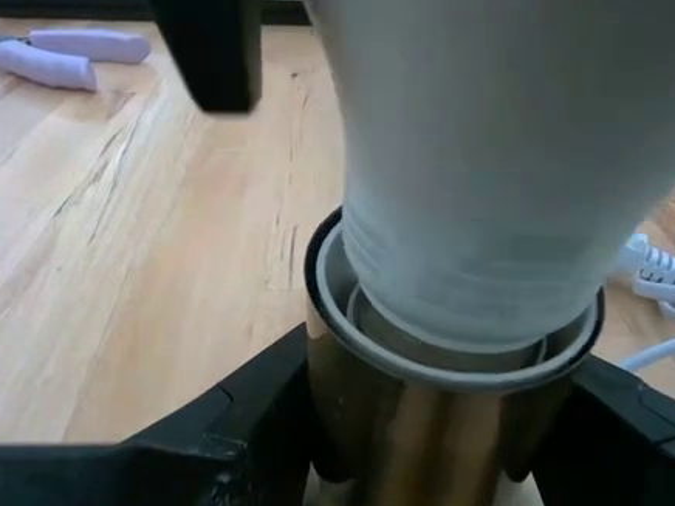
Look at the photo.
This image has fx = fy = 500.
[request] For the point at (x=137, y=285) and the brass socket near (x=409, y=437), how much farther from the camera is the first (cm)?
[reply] 11.2
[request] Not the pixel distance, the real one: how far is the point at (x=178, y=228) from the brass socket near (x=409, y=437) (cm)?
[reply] 16.1
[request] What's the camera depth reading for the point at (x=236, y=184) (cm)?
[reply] 23.4
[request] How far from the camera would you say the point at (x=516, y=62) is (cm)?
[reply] 4.1
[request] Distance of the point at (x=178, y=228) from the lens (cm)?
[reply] 20.8
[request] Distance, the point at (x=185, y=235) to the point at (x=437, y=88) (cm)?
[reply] 17.4
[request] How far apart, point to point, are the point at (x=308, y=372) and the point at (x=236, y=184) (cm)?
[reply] 16.5
